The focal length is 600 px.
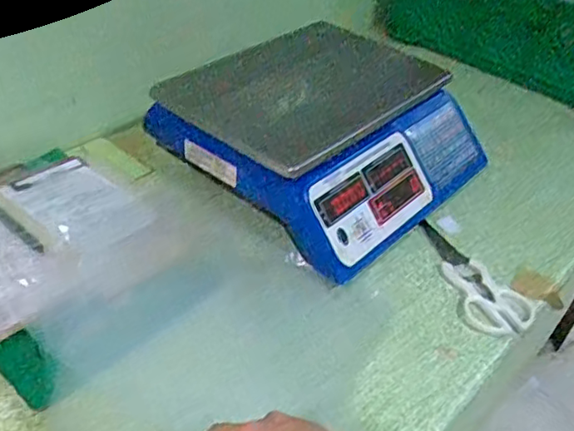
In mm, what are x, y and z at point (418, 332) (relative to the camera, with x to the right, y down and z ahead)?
(131, 117, 595)

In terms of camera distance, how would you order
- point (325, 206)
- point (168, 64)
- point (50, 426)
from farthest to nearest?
point (168, 64) > point (325, 206) > point (50, 426)

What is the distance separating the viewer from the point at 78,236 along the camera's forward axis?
622mm

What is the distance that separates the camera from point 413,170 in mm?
711

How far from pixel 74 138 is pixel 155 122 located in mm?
142

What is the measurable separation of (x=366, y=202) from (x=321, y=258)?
8.3 centimetres

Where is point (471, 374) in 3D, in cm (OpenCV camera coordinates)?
(17.4, 15.1, 56.3)

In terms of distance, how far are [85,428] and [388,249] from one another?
14.38 inches

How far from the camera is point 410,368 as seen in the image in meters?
0.562

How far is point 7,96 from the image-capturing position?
73.0 cm

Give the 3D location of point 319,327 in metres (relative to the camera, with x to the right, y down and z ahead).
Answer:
(0.033, 0.112, 0.595)

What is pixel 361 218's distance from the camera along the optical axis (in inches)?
25.35

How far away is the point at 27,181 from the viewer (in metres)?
0.695

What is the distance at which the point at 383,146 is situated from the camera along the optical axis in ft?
2.314

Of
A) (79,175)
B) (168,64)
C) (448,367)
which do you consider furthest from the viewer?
(168,64)

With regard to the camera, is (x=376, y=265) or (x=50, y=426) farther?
(x=376, y=265)

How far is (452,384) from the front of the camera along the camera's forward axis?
21.80 inches

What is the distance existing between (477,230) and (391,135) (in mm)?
163

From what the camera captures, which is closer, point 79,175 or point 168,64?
point 79,175

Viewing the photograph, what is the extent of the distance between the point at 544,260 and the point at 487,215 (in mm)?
92

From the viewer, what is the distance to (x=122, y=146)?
0.821 m

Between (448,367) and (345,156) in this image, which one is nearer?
(448,367)

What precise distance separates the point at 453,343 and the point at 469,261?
0.397 ft
